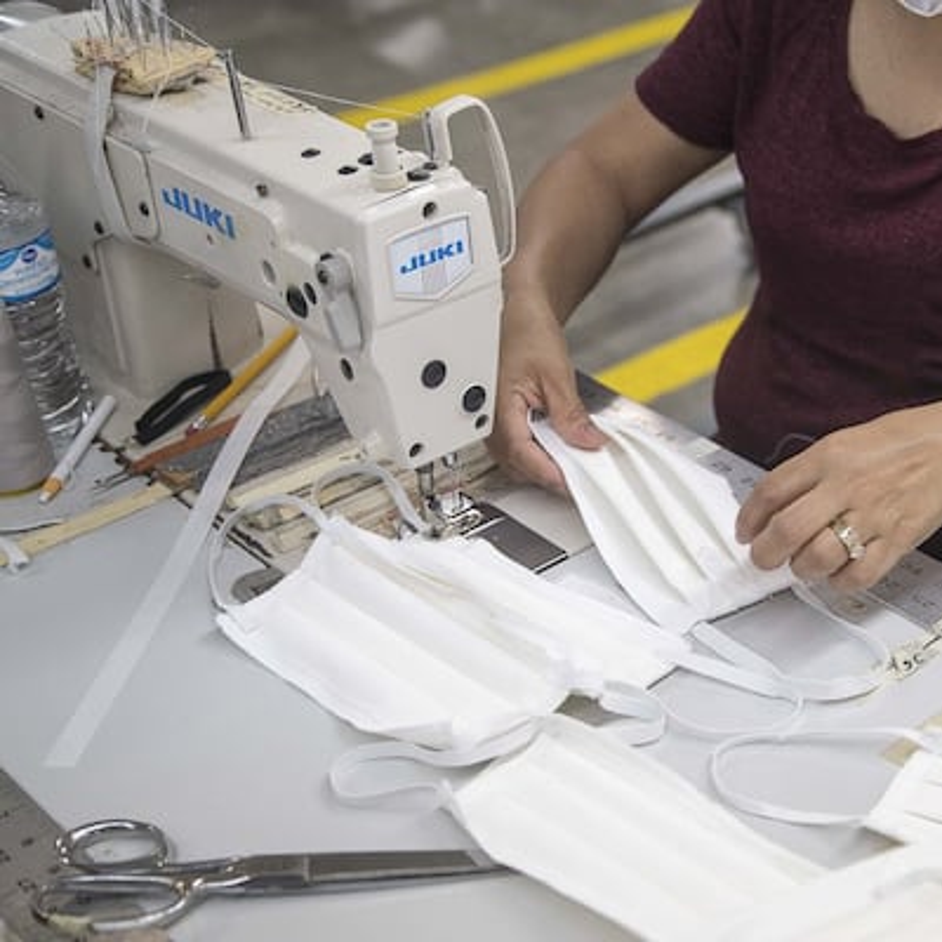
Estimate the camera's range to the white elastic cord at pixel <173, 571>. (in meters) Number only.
1.39
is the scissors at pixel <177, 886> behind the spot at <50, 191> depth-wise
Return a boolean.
False
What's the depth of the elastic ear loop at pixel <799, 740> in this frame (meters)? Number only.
1.26
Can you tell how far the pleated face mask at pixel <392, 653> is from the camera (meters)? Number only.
1.31
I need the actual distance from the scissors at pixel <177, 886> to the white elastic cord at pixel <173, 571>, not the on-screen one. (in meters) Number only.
0.27
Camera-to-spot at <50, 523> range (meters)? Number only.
1.44
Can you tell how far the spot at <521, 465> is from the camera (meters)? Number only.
1.45
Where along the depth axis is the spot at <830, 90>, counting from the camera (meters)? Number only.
1.57
